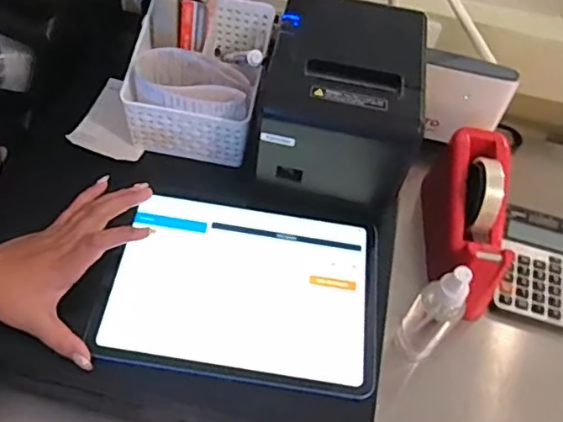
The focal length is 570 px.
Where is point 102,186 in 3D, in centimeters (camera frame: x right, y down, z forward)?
(-17.1, -2.4, 53.6)

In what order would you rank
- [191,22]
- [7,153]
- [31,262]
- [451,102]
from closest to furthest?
[31,262]
[191,22]
[7,153]
[451,102]

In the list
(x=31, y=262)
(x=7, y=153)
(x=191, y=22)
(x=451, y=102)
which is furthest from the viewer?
(x=451, y=102)

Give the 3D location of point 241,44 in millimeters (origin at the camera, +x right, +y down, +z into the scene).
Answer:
(-46, -190, 641)

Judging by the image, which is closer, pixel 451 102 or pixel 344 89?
pixel 344 89

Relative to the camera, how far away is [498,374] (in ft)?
4.168

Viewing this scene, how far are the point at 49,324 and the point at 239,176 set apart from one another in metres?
0.235

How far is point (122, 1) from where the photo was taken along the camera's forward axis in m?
0.796

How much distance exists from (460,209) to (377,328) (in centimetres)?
20.5

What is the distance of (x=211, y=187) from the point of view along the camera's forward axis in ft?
1.979

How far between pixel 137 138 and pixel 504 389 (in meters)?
1.038

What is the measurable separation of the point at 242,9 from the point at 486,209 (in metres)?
0.346

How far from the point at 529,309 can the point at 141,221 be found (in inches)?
17.41

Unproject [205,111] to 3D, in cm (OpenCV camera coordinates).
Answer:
(-7.3, -9.6, 54.0)

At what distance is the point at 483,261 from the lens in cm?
58.4

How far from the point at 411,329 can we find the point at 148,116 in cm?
33.7

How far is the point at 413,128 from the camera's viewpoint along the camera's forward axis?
491 millimetres

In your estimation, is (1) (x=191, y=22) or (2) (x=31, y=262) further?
(1) (x=191, y=22)

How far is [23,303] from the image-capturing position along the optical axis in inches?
18.66

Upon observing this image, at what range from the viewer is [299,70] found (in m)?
0.501

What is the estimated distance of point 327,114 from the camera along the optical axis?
1.631 feet

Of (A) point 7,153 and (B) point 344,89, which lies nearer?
(B) point 344,89

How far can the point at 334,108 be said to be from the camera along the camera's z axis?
49.3cm
